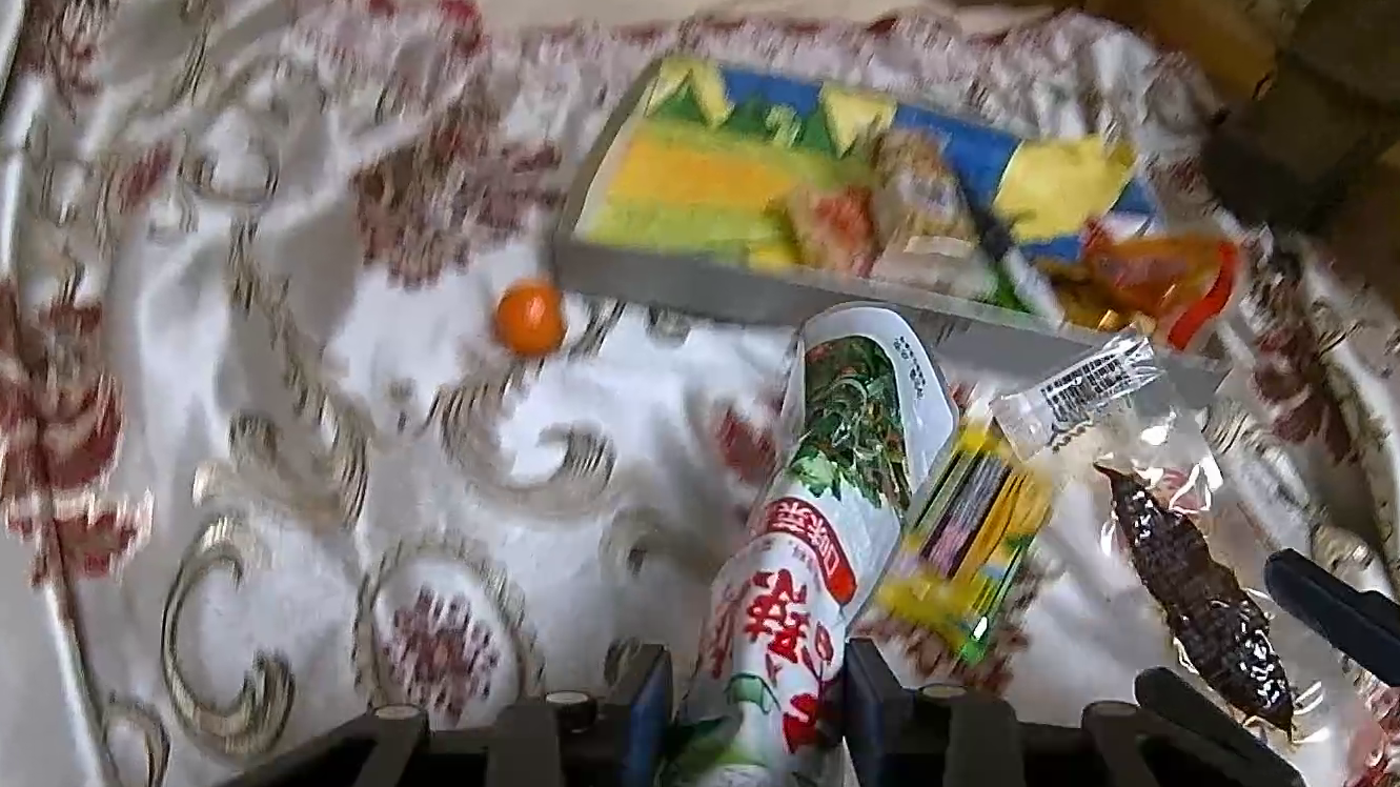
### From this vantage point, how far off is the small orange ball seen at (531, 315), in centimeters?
approx. 32.4 centimeters

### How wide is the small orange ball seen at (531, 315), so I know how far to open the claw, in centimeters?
approx. 3.3 centimeters

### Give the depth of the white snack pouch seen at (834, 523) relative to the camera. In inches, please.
approx. 5.8 inches

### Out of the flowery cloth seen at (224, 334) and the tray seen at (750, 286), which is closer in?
the flowery cloth

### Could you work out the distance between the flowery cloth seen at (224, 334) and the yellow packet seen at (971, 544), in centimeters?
approx. 30.3 centimeters

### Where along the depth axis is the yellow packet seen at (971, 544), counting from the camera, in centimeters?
approx. 30.1 centimeters

